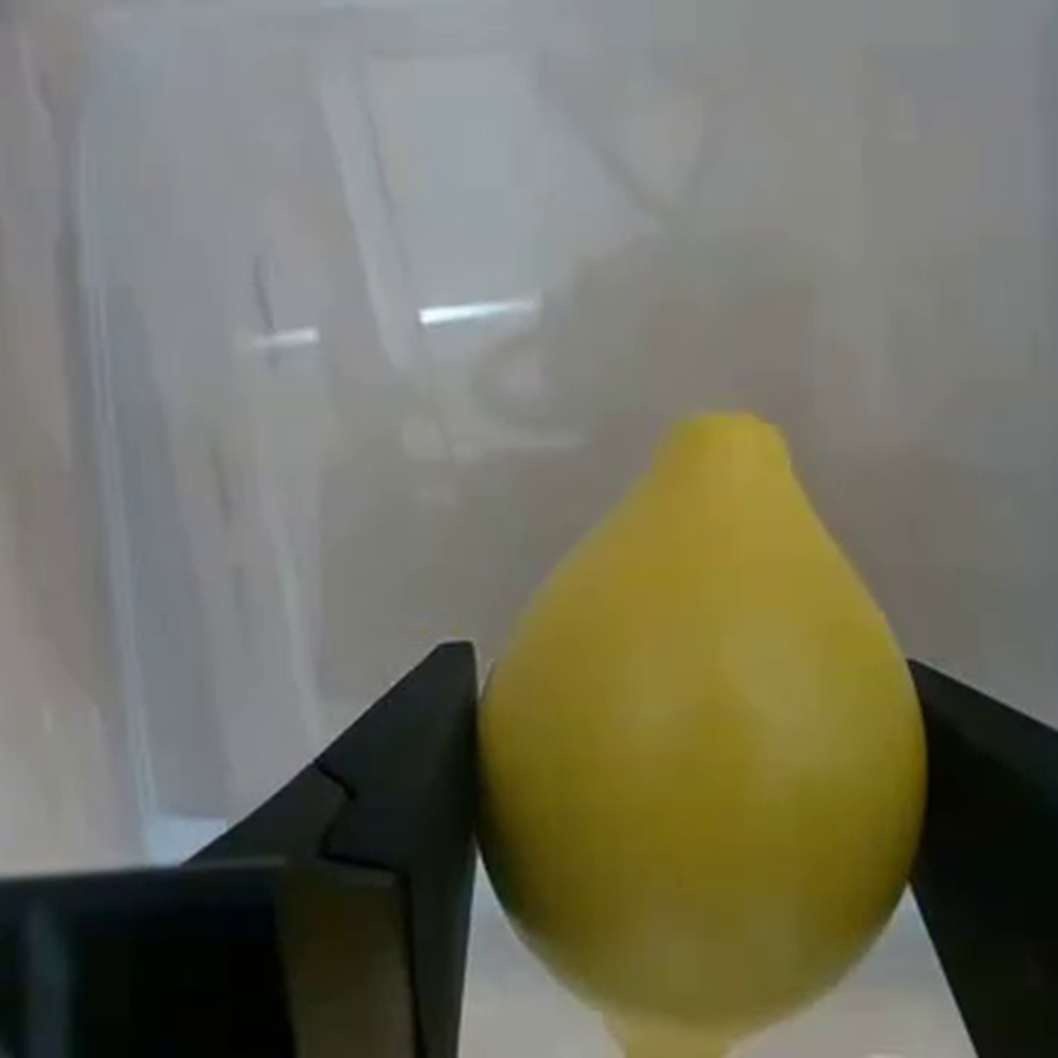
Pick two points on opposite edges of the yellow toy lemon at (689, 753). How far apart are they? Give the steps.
True size ≈ 4.6 cm
Edges: (573, 550), (824, 988)
Size in pixels = √((824 − 573)² + (988 − 550)²) = 505 px
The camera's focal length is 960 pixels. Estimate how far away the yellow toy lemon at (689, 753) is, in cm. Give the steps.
Depth = focal length × true size ÷ size in pixels = 960 × 4.6 ÷ 505 = 8.7 cm
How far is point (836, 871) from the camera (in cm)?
8.2
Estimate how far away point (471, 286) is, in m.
0.113
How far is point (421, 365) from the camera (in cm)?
11.6
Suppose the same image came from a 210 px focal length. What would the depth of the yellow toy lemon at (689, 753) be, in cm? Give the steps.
Depth = focal length × true size ÷ size in pixels = 210 × 4.6 ÷ 505 = 1.9 cm
